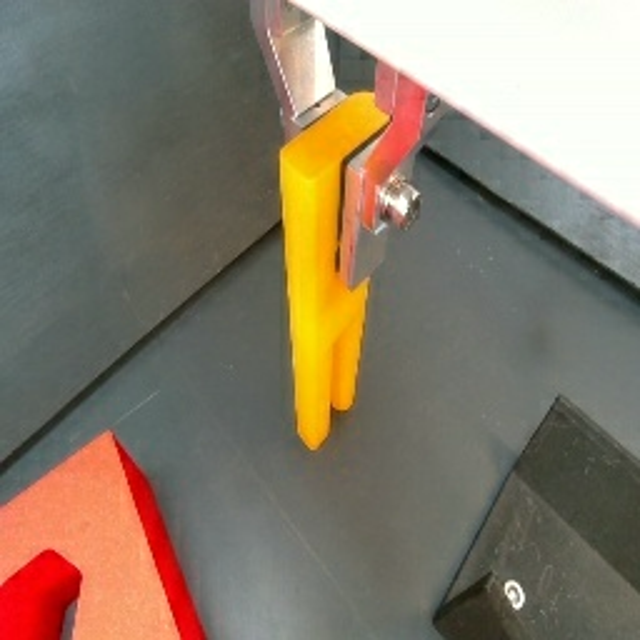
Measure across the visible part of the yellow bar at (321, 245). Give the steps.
Real size ≈ 14.5 cm
Edges: (300, 437), (337, 109)
Size in the image = √((337 − 300)² + (437 − 109)²) = 330 px
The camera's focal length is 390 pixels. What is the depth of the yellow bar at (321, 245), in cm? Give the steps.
Depth = focal length × real size / size in the image = 390 × 14.5 / 330 = 17.1 cm
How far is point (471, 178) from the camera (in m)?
0.33
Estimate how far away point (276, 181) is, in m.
0.30
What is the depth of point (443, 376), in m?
0.25
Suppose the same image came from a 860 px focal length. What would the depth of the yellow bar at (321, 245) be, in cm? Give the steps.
Depth = focal length × real size / size in the image = 860 × 14.5 / 330 = 37.8 cm
